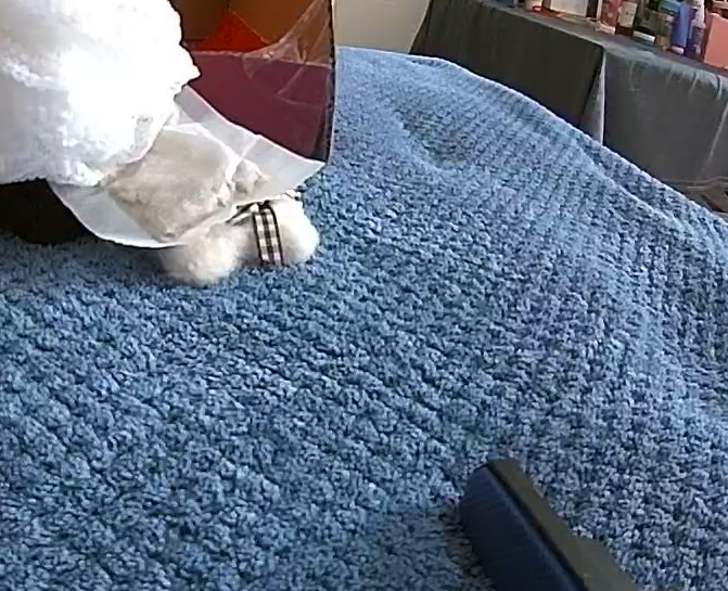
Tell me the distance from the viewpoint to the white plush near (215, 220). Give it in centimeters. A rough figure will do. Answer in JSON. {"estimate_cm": 17}
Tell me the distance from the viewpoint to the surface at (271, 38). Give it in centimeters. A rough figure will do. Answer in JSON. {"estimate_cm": 32}
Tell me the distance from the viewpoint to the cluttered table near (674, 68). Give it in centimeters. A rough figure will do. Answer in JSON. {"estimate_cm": 88}
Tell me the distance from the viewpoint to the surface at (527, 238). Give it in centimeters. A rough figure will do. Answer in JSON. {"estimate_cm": 22}
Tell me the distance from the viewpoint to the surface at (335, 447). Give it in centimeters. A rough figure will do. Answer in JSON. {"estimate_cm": 12}
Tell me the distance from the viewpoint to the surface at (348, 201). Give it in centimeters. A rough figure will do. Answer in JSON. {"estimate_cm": 23}
